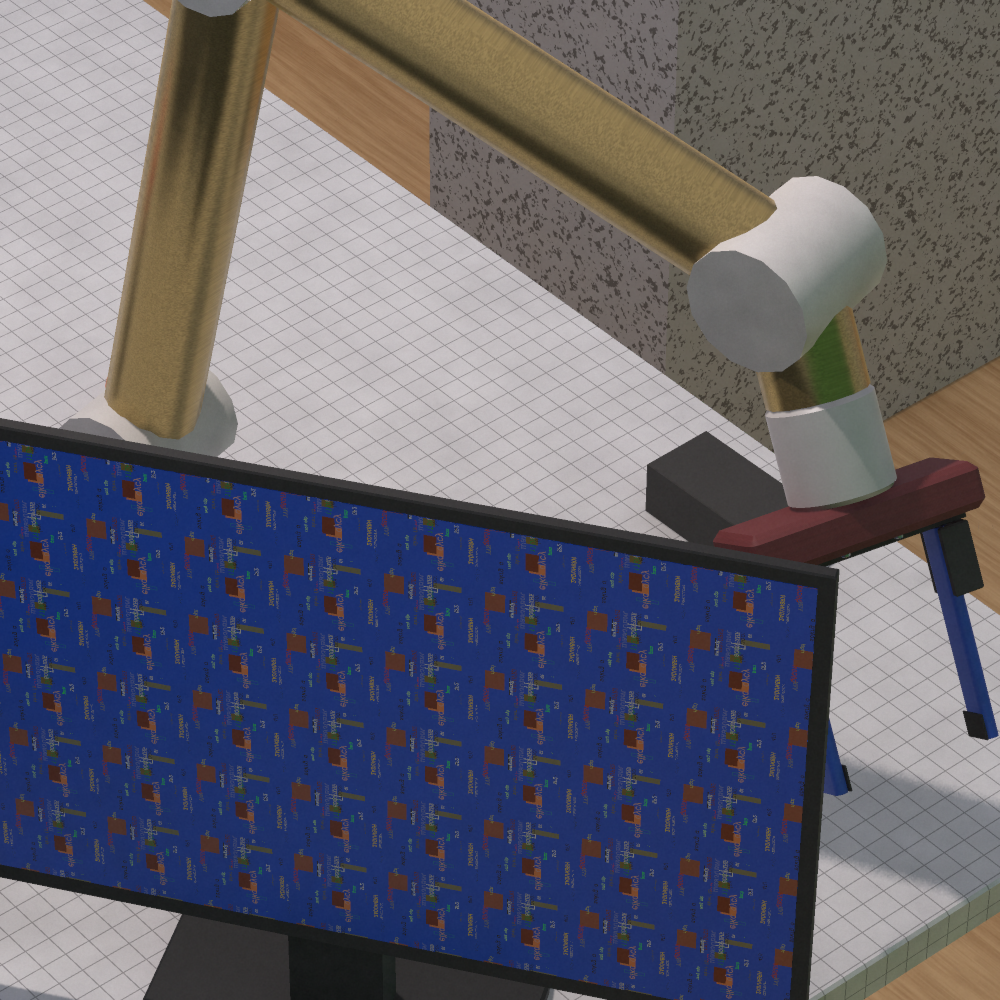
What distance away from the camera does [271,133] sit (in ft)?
10.489

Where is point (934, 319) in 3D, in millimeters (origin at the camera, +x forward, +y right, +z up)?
(4231, 412, 171)

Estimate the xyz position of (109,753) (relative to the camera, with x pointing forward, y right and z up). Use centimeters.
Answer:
(242.6, -21.2, -13.8)

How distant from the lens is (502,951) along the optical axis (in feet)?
8.008

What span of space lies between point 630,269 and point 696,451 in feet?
3.652

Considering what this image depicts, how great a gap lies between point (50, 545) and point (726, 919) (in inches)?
16.16

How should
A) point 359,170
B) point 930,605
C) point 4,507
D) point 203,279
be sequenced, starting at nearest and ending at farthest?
point 4,507 < point 203,279 < point 930,605 < point 359,170

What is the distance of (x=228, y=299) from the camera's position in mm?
3047

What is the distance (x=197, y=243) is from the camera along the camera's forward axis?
2.584m

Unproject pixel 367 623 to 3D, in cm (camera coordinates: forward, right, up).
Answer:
(231.3, -6.9, -6.4)

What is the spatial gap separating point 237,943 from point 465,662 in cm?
33.4

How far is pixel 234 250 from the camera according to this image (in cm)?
309.0

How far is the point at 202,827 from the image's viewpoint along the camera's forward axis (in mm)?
2443

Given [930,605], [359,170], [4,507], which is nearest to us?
[4,507]

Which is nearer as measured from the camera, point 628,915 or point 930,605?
point 628,915

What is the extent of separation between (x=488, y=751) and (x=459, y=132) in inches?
70.95

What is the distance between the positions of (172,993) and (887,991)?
1.270 m

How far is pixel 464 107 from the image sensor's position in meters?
2.424

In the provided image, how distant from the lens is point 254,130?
2551 millimetres

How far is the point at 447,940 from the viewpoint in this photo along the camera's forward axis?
244.7 centimetres

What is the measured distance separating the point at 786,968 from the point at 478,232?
1.823m

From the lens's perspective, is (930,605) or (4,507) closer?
(4,507)
